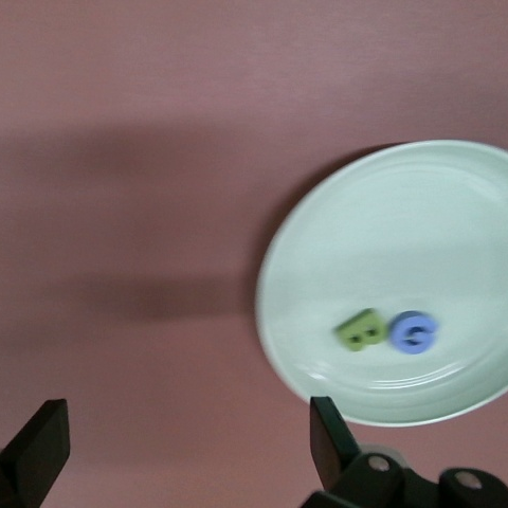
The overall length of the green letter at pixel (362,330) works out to 3.3 centimetres.
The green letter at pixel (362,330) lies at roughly 28.2 centimetres from the camera.
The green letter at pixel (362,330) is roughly 2.3 centimetres across.
